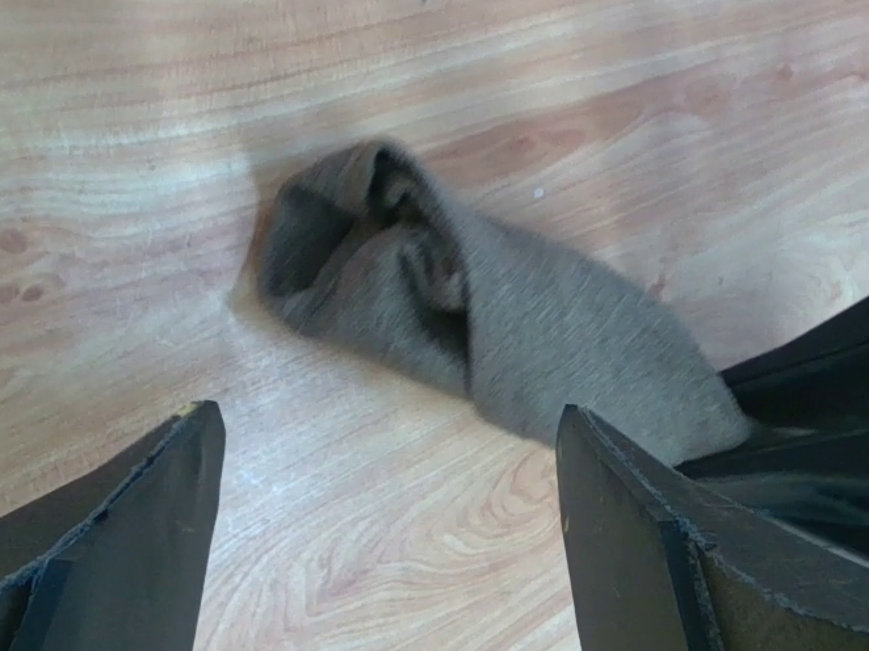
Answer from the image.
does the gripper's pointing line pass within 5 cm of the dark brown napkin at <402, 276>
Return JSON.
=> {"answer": true}
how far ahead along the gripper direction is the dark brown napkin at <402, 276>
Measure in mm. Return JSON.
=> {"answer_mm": 57}
